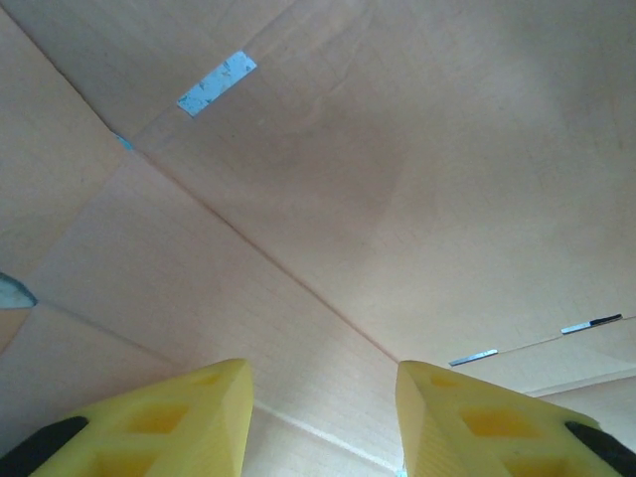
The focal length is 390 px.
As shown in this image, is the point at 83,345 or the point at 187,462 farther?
the point at 83,345

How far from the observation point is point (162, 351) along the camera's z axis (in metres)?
0.093

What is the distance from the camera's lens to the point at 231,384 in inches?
3.04

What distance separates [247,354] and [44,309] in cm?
5.2

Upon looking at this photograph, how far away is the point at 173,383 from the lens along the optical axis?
7.6cm

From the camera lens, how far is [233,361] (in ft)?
0.286

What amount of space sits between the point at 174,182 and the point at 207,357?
4.6cm

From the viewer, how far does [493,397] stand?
0.071 meters

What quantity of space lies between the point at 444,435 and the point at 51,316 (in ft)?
0.252

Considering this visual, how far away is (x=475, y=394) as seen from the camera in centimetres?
7.1

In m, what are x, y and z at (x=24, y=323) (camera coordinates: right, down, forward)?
(-0.057, 0.017, 0.074)

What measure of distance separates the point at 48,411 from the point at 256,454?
5.5cm

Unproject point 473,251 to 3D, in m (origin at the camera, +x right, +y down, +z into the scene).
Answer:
(0.047, 0.004, 0.116)

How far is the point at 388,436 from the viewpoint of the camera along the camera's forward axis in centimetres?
14.9

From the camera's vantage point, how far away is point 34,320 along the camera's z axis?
7.5 centimetres

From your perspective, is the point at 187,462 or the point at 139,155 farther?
the point at 139,155

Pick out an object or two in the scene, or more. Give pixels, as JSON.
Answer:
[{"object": "creased cardboard", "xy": [328, 198]}]
